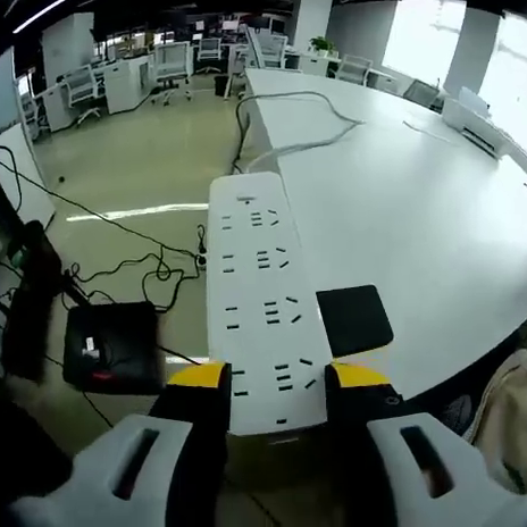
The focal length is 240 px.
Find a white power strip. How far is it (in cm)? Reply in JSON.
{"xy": [266, 331], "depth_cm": 14.0}
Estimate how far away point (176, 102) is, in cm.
262.0
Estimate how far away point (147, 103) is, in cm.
263.6
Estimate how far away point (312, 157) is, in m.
0.307
